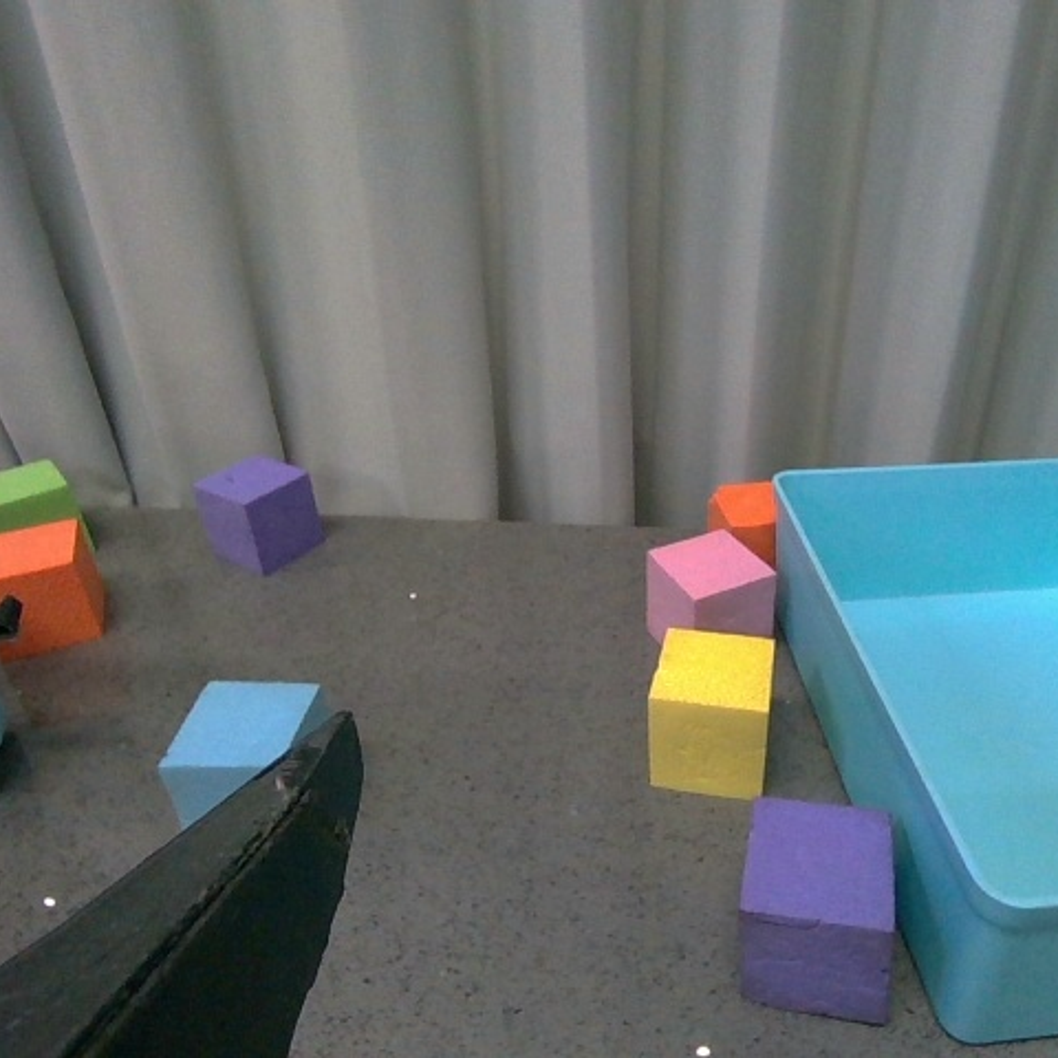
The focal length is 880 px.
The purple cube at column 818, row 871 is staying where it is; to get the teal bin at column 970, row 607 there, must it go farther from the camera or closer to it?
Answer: closer
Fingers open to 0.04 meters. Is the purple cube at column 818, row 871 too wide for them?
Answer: yes
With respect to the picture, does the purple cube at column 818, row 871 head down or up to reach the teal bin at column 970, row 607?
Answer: up
